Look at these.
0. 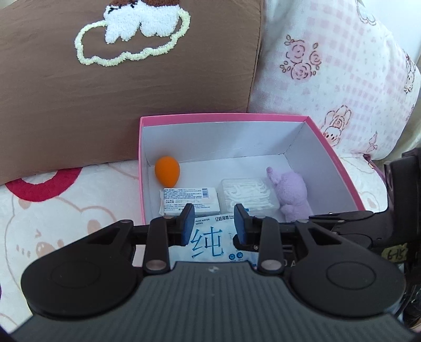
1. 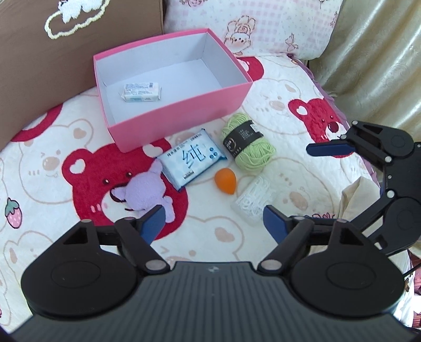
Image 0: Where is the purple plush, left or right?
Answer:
right
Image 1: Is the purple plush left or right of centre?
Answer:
left
